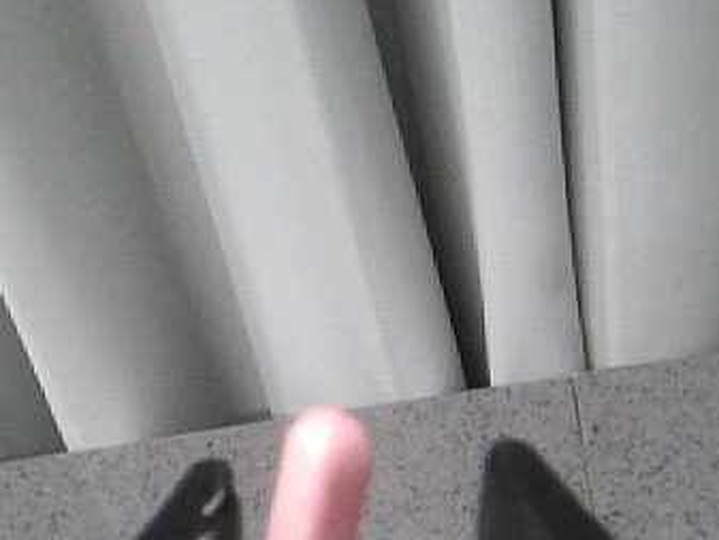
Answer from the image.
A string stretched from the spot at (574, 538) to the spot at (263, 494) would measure thirteen inches.
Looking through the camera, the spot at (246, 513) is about sixteen inches away.
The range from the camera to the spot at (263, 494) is seventeen inches.
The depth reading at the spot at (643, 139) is fifteen inches.
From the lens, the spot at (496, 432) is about seventeen inches away.
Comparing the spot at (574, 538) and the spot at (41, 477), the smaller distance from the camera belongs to the spot at (574, 538).
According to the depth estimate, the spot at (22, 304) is seventeen inches from the camera.
